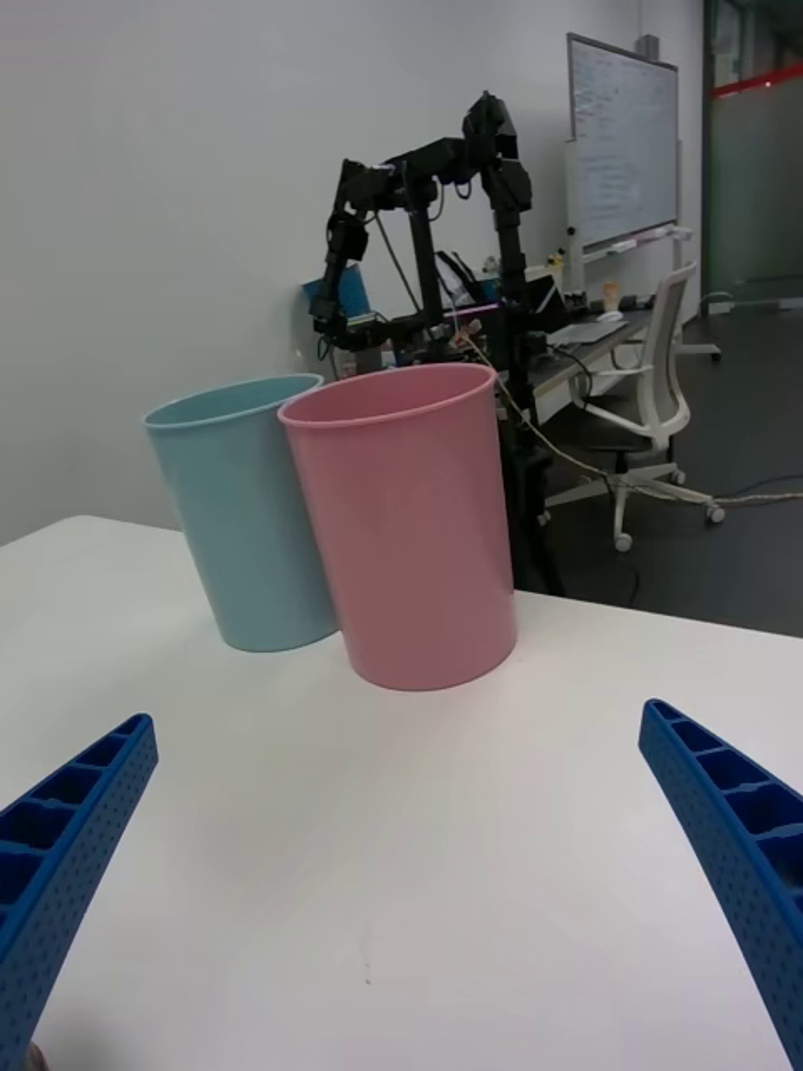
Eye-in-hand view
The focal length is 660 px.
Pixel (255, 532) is 118 mm above the table.
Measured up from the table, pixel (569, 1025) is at 0 mm.
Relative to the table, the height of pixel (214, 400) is 208 mm.
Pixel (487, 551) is 101 mm above the table.
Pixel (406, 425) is 211 mm above the table.
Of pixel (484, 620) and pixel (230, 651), pixel (484, 620) is higher.
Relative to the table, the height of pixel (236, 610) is 43 mm.
